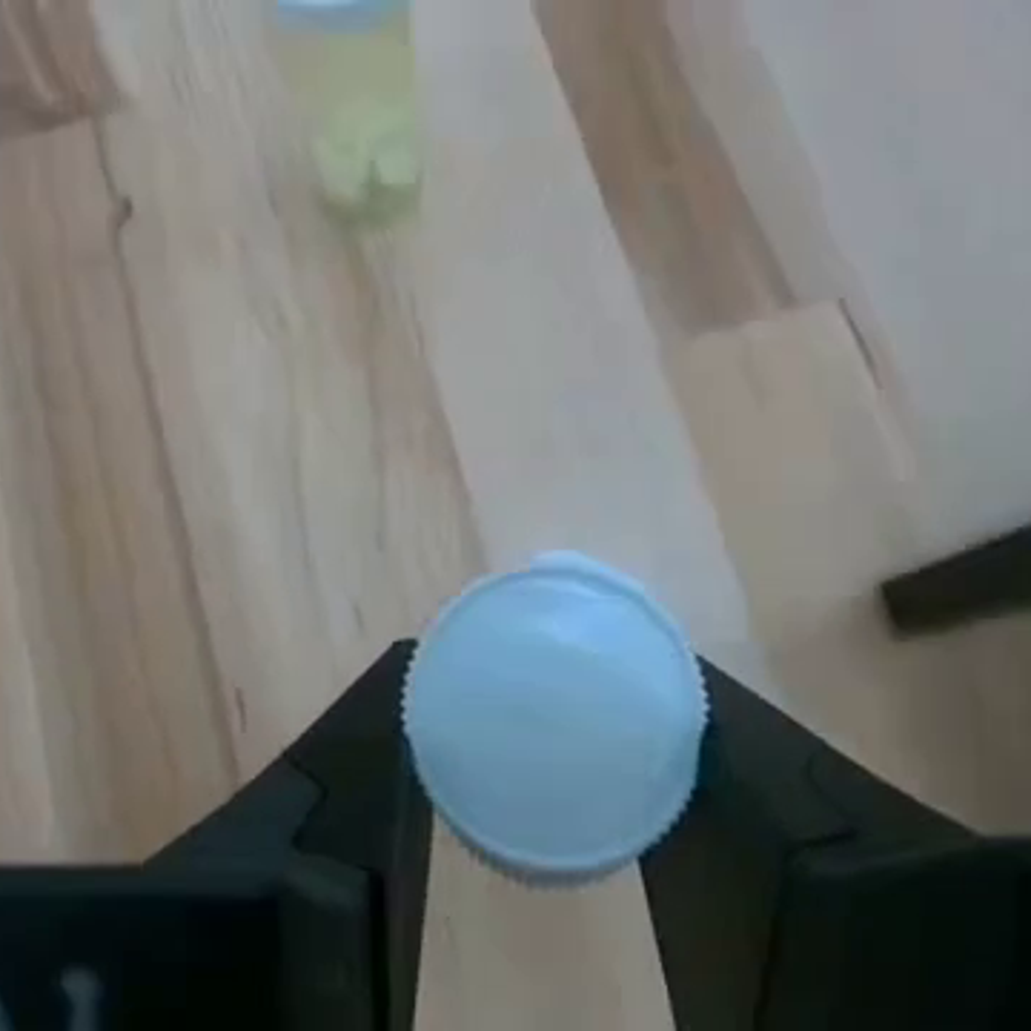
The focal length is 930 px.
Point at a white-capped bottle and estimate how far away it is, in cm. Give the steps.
Location: (557, 714)
Endpoints: (487, 577), (629, 862)
Apparent size = √((629 - 487)² + (862 - 577)²) = 318 px
Actual size ≈ 2.8 cm
Depth = focal length × actual size / apparent size = 930 × 2.8 / 318 = 8.2 cm
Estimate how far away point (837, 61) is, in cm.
19.7
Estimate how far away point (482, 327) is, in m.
0.186
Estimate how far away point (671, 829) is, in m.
0.082
